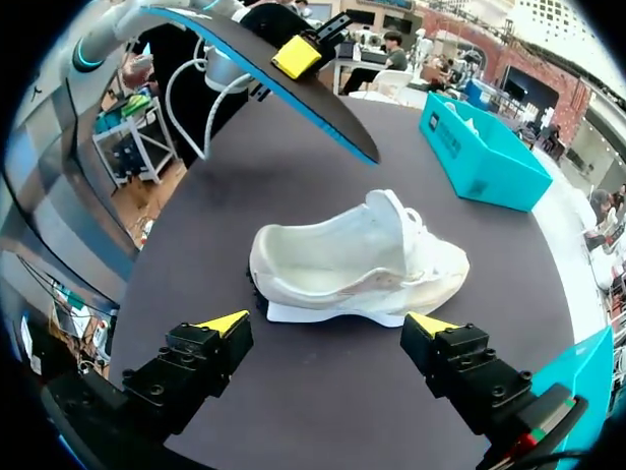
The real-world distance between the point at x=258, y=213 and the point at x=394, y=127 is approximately 51 cm.
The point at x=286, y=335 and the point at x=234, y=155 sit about 43 cm from each other.
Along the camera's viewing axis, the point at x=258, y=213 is 36 cm out.
